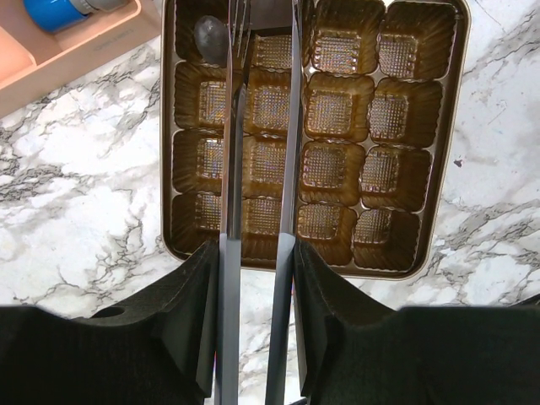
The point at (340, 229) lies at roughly 0.27 metres from the camera.
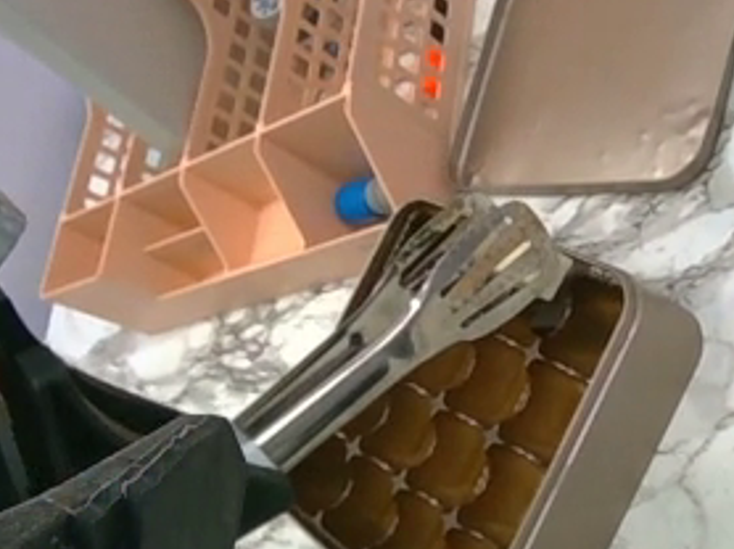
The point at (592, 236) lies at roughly 0.54 metres from the camera.
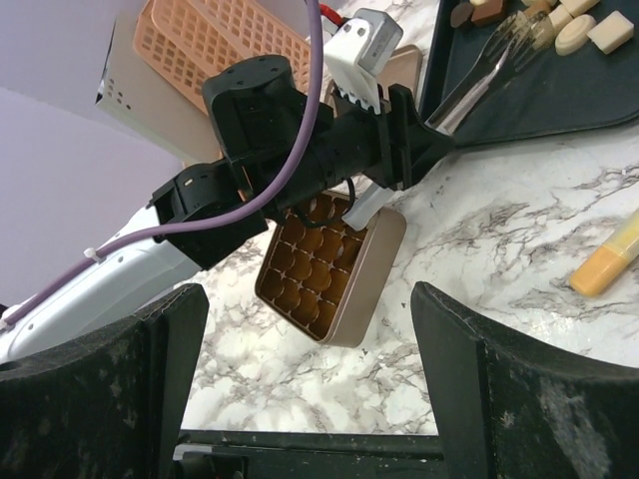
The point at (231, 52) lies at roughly 0.69 metres from the camera.
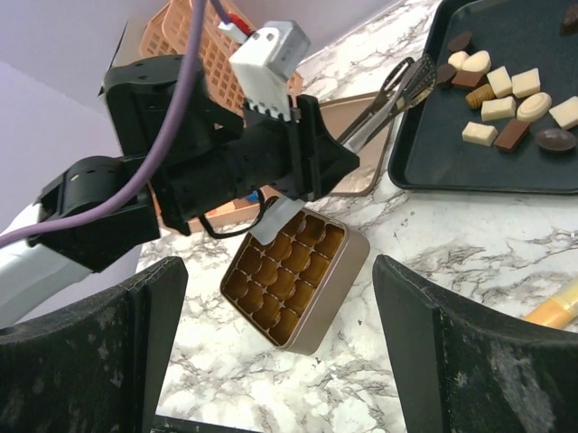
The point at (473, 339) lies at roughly 0.07 metres from the camera.
